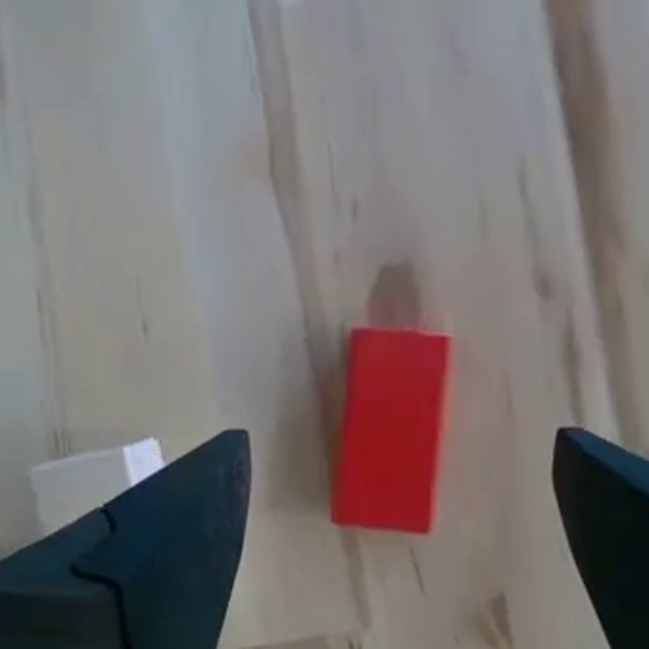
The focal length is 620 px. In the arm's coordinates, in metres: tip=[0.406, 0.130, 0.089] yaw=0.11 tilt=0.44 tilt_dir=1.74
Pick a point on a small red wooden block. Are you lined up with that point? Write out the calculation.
Small red wooden block: at (390, 427)
Spot straight below the gripper: (393, 429)
Offset right in the picture ≈ -0.001 m
Offset up in the picture ≈ 0.000 m
Picture right, in the arm's axes = (cos(yaw), sin(yaw)) = (cos(0.11), sin(0.11)) = (0.994, 0.110)
Picture up, in the arm's axes = (-sin(yaw), cos(yaw)) = (-0.110, 0.994)
Move = offset right * picture right + offset up * picture up = -0.001 * (0.994, 0.110) + 0.000 * (-0.110, 0.994) = (-0.001, 0.000) m
New position = tip + move = (0.406, 0.130) + (-0.001, 0.000) = (0.405, 0.130) m
Length of the move = sqrt((-0.001)^2 + 0.000^2) = 0.001 m
Lined up (within 0.02 m)? 0.001 < 0.02, so yes
